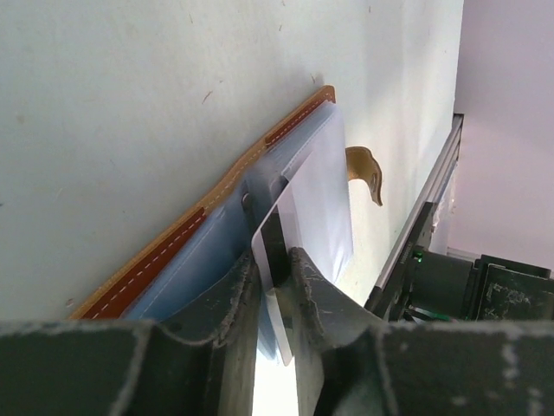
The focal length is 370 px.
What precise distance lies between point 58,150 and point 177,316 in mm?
44

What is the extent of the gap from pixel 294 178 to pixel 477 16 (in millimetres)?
509

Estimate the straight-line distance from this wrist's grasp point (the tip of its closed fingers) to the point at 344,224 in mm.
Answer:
56

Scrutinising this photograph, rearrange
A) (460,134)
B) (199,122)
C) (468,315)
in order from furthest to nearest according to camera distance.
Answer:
1. (460,134)
2. (468,315)
3. (199,122)

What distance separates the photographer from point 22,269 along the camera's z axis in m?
0.079

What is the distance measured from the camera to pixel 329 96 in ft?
0.580

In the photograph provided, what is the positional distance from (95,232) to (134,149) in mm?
23

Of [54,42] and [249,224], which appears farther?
[249,224]

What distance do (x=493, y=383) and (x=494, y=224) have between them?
744 mm

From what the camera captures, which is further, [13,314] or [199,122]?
[199,122]

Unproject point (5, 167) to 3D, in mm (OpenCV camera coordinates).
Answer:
(-53, -8, 73)

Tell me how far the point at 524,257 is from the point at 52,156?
786 millimetres

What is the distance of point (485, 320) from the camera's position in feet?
1.112

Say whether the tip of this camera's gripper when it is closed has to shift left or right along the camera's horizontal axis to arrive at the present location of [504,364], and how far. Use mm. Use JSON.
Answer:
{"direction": "right", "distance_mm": 20}

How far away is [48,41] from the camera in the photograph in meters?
0.075

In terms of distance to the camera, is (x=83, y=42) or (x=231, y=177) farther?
(x=231, y=177)

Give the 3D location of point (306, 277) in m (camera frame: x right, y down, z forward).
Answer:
(0.009, 0.020, 0.107)

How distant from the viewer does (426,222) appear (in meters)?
0.440

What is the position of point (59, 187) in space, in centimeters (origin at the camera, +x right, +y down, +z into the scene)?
(-4.8, -0.5, 8.2)

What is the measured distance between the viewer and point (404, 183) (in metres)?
0.355

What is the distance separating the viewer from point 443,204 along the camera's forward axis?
56.0cm

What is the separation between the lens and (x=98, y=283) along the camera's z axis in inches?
3.74

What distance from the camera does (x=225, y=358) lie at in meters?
0.057

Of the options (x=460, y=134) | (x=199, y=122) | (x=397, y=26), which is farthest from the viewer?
(x=460, y=134)

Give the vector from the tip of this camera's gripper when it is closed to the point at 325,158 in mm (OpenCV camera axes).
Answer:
(22, -40, 10)

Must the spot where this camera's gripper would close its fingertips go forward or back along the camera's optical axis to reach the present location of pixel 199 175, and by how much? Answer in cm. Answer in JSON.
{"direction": "back", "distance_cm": 3.1}

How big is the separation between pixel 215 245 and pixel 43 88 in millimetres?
62
